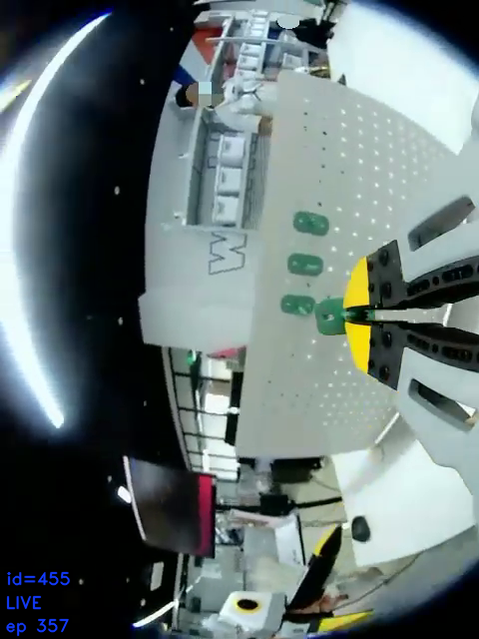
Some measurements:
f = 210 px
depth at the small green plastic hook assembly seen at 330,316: 0.13 m
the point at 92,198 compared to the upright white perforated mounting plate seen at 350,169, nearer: the upright white perforated mounting plate seen at 350,169
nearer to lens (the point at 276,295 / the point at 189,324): the point at 276,295
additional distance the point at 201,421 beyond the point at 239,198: 2.66 m
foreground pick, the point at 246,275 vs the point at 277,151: the point at 277,151
